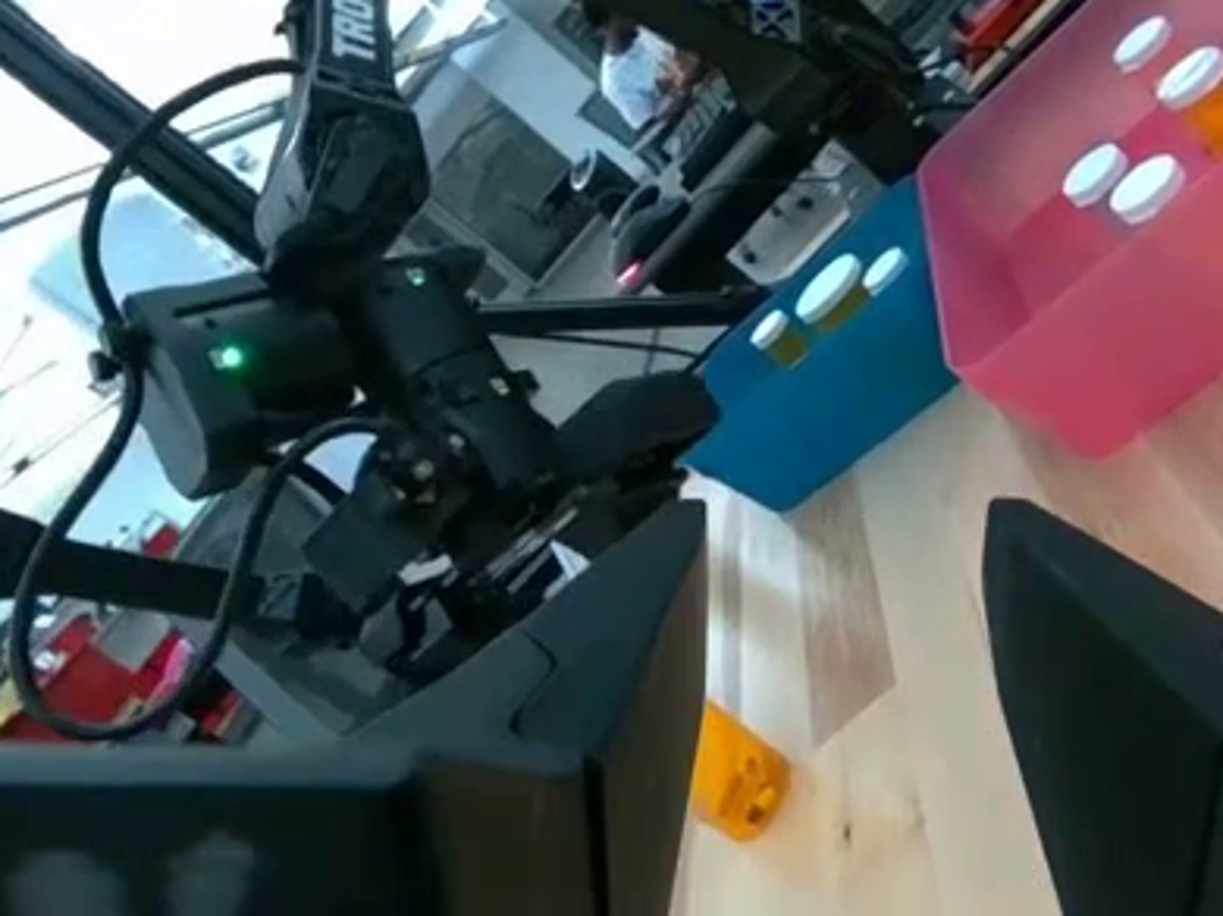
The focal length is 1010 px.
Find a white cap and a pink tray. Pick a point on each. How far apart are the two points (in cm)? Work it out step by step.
White cap: at (1152, 183), depth ≈ 37.2 cm
Pink tray: at (1102, 315), depth ≈ 36.3 cm
Gap in the image plane ≈ 5.4 cm
Depth gap = 37.2 - 36.3 = 0.9 cm
Straight-line distance = √(gap in the image plane² + depth gap²) = √(5.4² + 0.9²) = 5.5 cm
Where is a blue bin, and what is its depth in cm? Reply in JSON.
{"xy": [810, 415], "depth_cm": 55.0}
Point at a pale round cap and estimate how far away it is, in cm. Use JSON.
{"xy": [1202, 70], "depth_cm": 39.7}
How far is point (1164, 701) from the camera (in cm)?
6.3
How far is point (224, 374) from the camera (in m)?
0.373
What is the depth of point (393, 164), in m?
0.411
